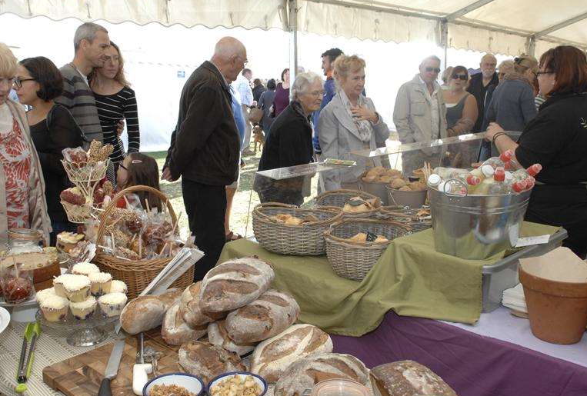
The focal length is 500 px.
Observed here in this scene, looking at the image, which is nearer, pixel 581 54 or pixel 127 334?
pixel 127 334

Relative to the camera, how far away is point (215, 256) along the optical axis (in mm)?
3699

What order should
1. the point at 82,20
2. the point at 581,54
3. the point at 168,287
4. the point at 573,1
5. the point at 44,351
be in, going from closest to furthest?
the point at 44,351, the point at 168,287, the point at 581,54, the point at 82,20, the point at 573,1

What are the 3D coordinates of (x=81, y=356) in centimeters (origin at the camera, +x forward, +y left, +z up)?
(148, 64, -48)

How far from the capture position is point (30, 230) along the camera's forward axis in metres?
2.17

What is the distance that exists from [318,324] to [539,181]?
1.59 metres

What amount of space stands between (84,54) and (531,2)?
9585mm

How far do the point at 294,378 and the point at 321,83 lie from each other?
9.51 feet

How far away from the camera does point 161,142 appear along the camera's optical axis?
1324cm

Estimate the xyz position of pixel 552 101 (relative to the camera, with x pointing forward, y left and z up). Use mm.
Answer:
(2854, -1428, 533)

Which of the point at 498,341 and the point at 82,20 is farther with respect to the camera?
the point at 82,20

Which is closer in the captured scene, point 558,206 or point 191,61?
point 558,206

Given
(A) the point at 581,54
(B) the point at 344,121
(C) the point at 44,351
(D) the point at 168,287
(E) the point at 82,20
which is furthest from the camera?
(E) the point at 82,20

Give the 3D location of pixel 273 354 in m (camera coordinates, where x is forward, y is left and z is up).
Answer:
(1.40, 0.06, -0.43)

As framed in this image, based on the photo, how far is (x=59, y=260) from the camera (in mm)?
2191

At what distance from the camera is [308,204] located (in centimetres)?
293

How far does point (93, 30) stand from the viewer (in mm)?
3305

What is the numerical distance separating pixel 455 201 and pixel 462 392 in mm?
723

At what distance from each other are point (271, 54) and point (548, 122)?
13577mm

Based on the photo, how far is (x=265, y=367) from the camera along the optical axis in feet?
4.48

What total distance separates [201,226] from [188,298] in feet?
6.99

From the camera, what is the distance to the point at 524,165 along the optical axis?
2701 mm

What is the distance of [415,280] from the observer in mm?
2102
